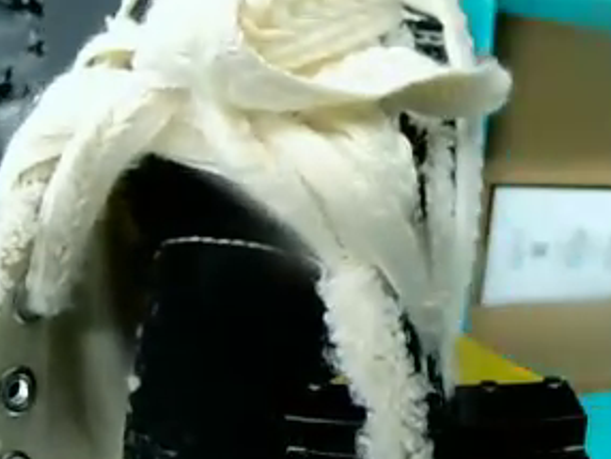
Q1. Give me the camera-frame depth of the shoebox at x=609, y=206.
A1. That's 12.8 in.

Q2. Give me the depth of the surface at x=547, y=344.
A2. That's 15.3 in.

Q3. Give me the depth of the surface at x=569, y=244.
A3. That's 13.6 in.

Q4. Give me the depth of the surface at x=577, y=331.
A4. That's 14.9 in.

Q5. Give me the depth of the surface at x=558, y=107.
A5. That's 11.7 in.

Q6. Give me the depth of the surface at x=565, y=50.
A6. That's 10.9 in.

